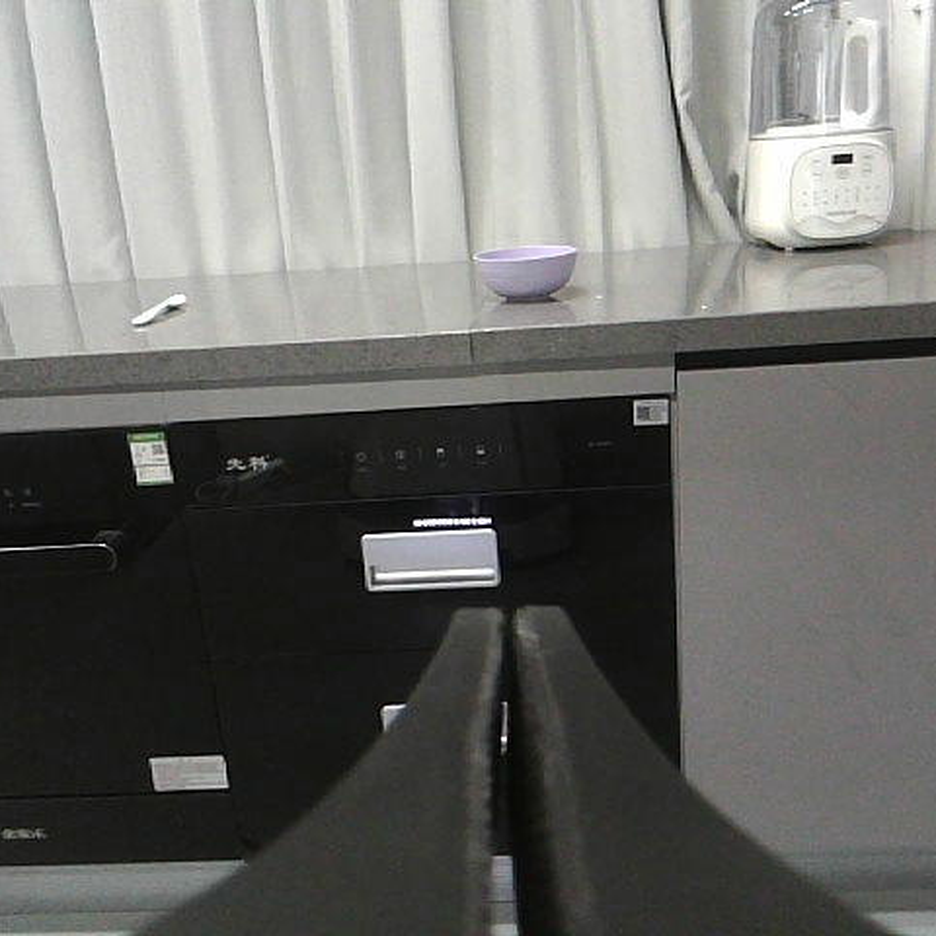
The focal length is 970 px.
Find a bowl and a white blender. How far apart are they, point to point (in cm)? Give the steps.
Bowl: at (533, 272), depth: about 118.1 cm
White blender: at (821, 137), depth: about 140.6 cm
Offset across the image: about 48.0 cm
Depth offset = 140.6 - 118.1 = 22.5 cm
Straight-line distance = sqrt(offset across the image^2 + depth offset^2) = sqrt(48.0^2 + 22.5^2) = 53.0 cm
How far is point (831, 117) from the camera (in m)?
1.457
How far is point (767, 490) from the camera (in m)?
1.126
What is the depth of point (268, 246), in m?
1.711
